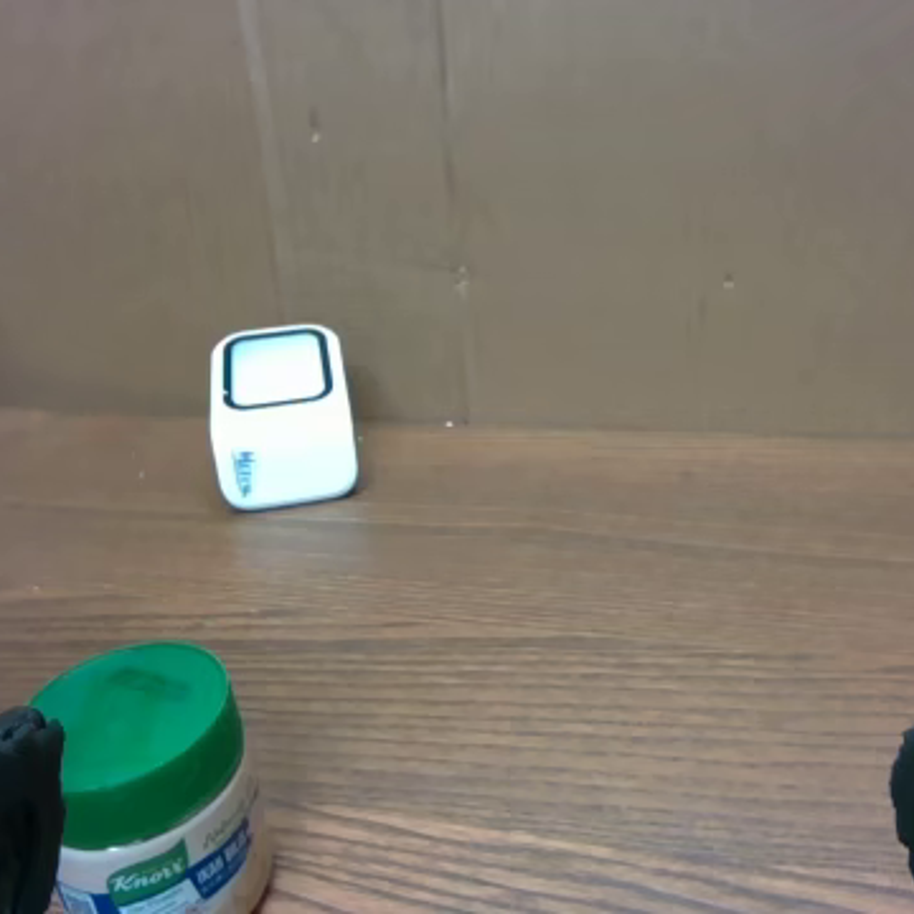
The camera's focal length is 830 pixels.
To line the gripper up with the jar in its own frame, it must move 13 centimeters down.
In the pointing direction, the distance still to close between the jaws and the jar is 10 centimeters.
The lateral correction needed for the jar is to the left.
